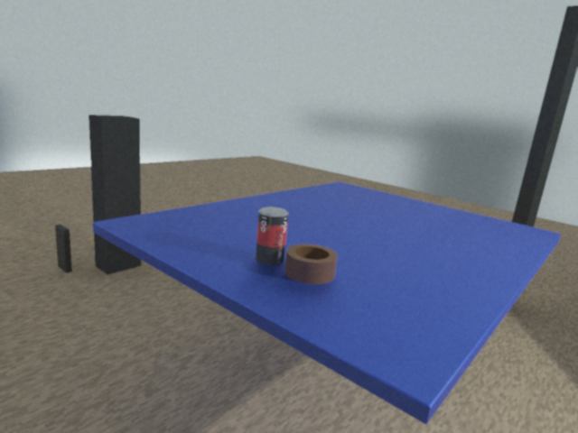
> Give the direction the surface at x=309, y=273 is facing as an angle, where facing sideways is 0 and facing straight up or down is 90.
approximately 0°
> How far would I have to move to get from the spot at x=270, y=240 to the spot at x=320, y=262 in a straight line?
approximately 0.13 m
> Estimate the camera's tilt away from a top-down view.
approximately 74°
